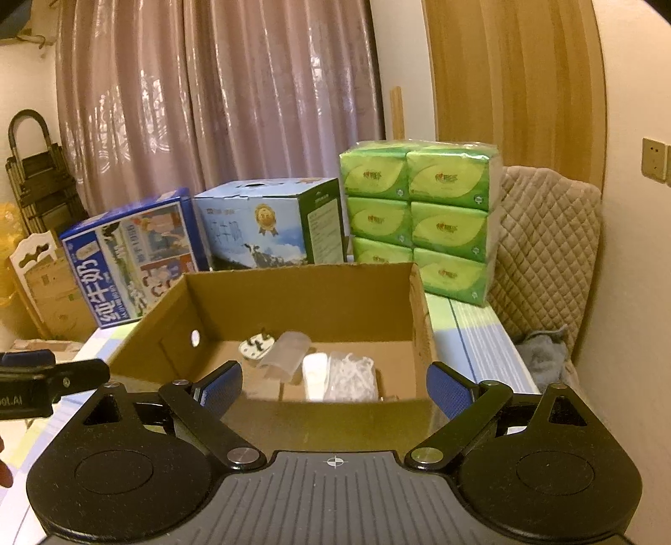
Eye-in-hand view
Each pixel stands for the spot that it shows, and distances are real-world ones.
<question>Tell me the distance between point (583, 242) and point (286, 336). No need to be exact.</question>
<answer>701mm</answer>
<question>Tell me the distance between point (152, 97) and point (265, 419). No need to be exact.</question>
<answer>1654mm</answer>
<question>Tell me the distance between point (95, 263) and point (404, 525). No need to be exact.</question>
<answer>647mm</answer>
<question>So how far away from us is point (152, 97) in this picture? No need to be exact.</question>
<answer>1158mm</answer>
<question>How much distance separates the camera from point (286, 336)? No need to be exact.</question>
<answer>439mm</answer>
